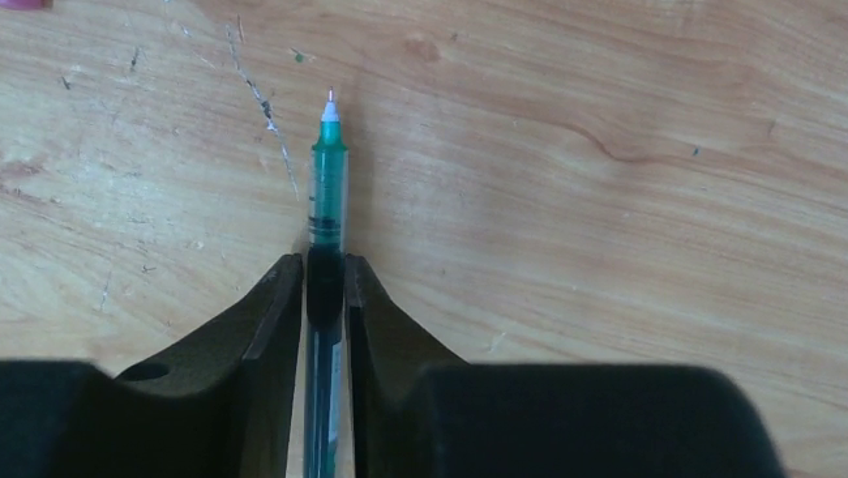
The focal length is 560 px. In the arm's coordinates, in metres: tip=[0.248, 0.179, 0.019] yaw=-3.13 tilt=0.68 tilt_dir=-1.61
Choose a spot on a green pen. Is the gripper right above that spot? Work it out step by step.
Green pen: pixel (329, 149)
Where the gripper would land: (323, 271)
Gap right in the picture ≈ 0.001 m
Gap up in the picture ≈ 0.032 m
Picture right, in the arm's axes = (cos(yaw), sin(yaw)) = (cos(-3.13), sin(-3.13)) = (-1.000, -0.012)
Picture up, in the arm's axes = (-sin(yaw), cos(yaw)) = (0.012, -1.000)
Move = gap right × picture right + gap up × picture up = 0.001 × (-1.000, -0.012) + 0.032 × (0.012, -1.000) = (-0.001, -0.032) m
New position = tip + move = (0.248, 0.179) + (-0.001, -0.032) = (0.247, 0.147) m
Length of the move = √((-0.001)² + (-0.032)²) = 0.032 m
Lined up (within 0.02 m)? 0.032 ≥ 0.02, so no
